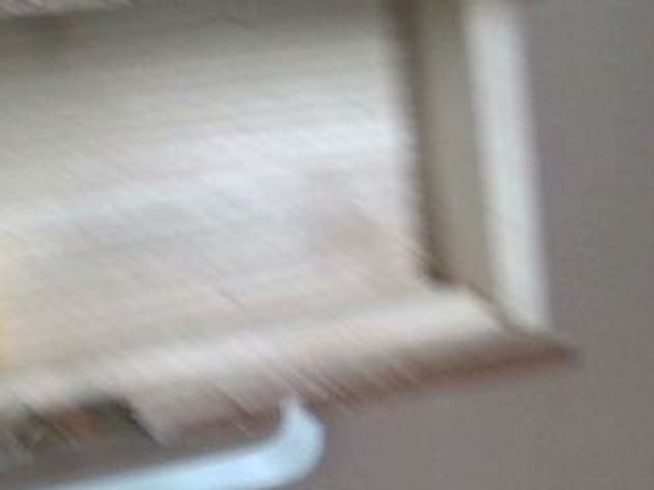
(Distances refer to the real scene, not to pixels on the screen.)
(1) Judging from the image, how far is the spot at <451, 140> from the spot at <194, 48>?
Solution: Roughly 10.4 cm
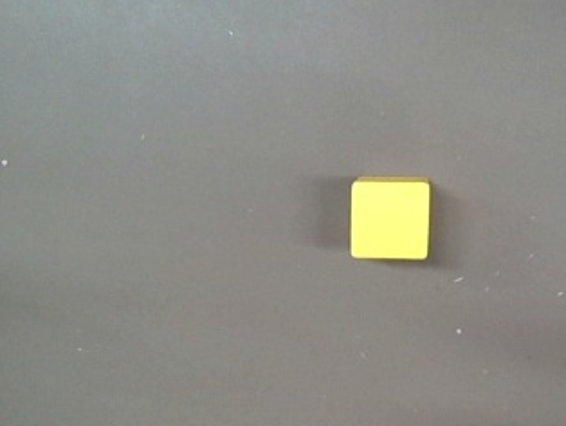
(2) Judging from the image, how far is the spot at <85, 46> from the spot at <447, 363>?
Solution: Roughly 34.3 cm
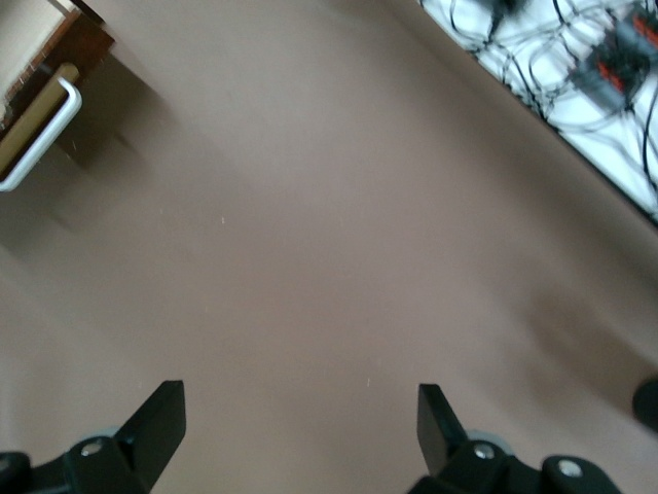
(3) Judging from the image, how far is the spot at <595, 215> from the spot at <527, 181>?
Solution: Roughly 11.9 cm
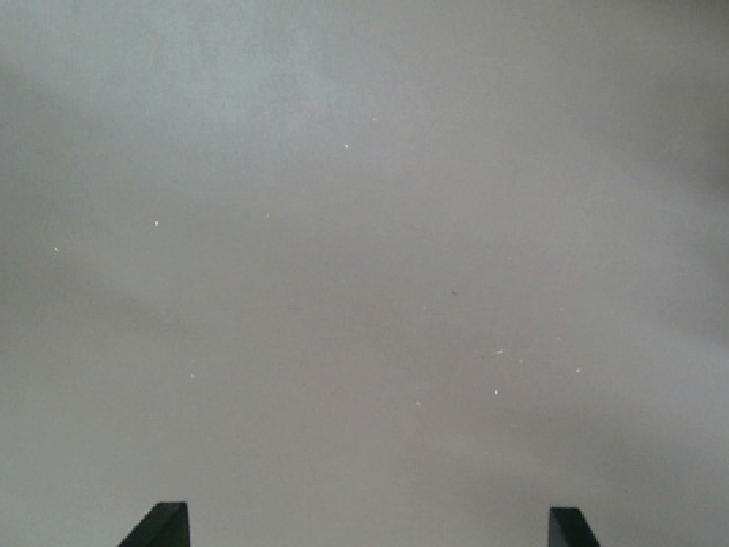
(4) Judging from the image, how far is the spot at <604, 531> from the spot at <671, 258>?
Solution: Roughly 26.7 cm
